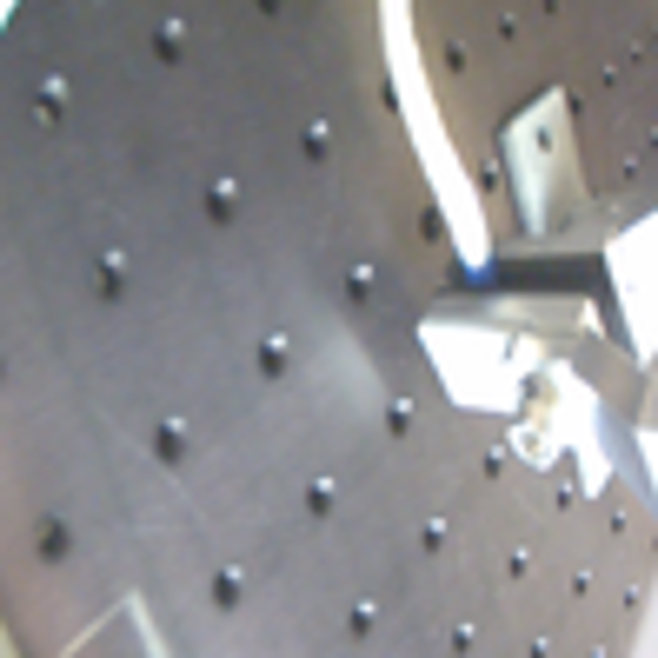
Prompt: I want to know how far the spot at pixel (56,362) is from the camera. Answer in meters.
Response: ~0.110 meters

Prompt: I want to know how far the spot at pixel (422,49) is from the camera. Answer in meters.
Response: ~0.163 meters

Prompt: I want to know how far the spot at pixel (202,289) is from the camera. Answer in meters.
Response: ~0.127 meters

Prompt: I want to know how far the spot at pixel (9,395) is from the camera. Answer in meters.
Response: ~0.105 meters

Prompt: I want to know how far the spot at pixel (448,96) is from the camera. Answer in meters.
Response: ~0.168 meters

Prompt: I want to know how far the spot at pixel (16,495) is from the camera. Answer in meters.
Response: ~0.105 meters

